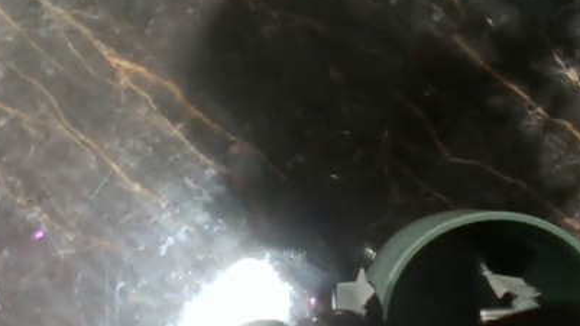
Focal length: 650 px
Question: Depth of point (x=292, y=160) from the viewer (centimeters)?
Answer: 32.5

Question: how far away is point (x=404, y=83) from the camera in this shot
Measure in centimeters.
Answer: 32.8

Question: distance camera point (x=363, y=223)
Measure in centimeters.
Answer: 32.4

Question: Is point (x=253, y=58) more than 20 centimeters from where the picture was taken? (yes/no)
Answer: yes

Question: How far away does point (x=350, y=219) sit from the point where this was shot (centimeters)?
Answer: 32.4

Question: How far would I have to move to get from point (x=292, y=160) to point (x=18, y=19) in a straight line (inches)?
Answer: 5.9

